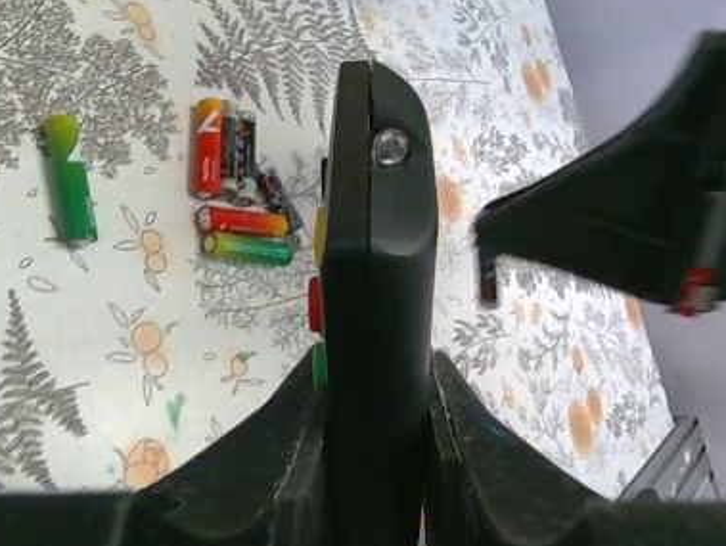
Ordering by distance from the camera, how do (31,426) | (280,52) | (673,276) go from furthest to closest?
(280,52), (673,276), (31,426)

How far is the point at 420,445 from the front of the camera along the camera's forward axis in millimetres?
101

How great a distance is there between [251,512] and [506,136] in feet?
1.75

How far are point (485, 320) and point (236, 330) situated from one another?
21.2 centimetres

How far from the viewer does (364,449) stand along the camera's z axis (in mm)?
97

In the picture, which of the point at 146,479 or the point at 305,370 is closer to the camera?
the point at 305,370

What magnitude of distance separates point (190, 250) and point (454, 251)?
208 mm

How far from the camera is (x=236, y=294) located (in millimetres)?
304

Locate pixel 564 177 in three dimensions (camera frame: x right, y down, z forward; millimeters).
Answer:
(79, -38, 293)

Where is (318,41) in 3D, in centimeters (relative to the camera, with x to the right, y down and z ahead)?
(-2.3, -12.4, 40.3)

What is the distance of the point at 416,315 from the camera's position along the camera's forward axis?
0.287ft

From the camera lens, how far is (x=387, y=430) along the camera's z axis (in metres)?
0.10

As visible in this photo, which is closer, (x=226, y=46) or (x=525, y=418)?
(x=226, y=46)

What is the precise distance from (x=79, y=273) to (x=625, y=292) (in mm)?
204

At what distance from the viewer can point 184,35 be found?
1.050 ft

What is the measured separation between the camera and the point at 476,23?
58.9 centimetres

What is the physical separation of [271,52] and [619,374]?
16.84 inches

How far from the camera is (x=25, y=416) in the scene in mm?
222

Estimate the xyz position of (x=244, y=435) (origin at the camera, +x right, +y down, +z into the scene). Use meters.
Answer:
(-0.015, 0.021, 0.098)

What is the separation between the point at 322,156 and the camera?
0.38 metres

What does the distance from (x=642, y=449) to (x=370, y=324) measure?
24.43 inches

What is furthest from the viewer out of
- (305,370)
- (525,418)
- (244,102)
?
(525,418)

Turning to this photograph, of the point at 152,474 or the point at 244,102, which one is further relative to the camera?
the point at 244,102
